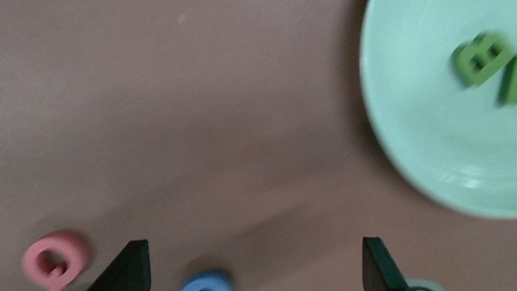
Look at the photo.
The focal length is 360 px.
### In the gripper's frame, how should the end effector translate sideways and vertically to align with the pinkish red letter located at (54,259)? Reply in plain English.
Move 12.8 centimeters to the left and 3.7 centimeters down.

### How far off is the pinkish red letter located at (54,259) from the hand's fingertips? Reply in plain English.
It measures 14.3 centimeters.

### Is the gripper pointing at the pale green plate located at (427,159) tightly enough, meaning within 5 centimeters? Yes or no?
no

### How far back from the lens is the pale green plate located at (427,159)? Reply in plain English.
21.7 centimeters.

